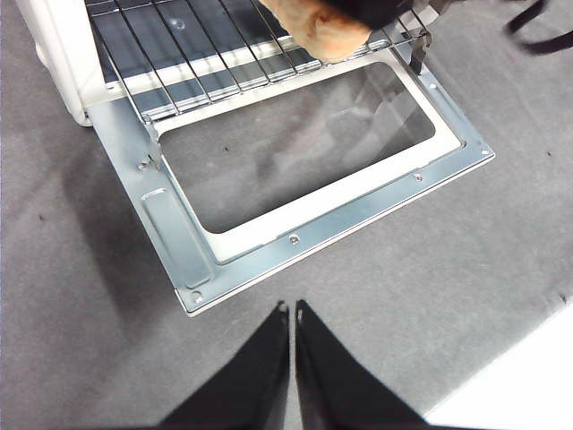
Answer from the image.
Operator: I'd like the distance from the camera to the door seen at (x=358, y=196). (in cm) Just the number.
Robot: 31.3
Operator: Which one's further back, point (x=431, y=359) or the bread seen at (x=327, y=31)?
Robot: point (x=431, y=359)
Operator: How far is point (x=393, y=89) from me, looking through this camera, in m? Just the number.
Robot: 0.422
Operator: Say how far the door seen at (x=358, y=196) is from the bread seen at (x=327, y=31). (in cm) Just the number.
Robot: 12.6
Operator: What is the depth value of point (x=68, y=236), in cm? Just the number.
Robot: 28.8
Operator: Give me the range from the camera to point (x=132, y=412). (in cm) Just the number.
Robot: 25.5
